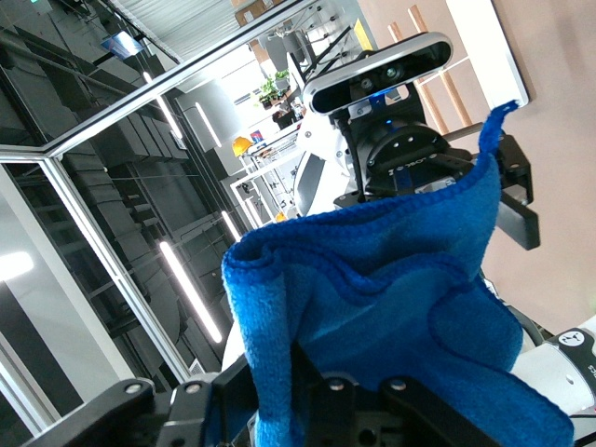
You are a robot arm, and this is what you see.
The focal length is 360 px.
Question: What distance separates the towel at column 391, row 289 from the camera?
Answer: The camera is 123 millimetres from the towel at column 391, row 289.

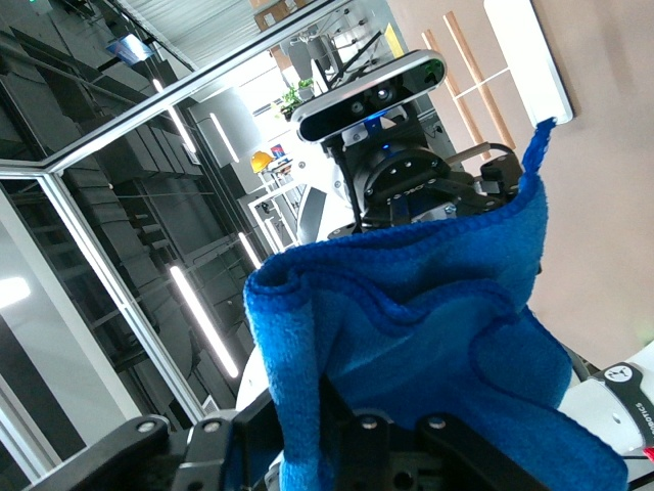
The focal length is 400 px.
Question: What distance separates the towel at column 429, row 326 from the camera?
Answer: The camera is 124 millimetres from the towel at column 429, row 326.

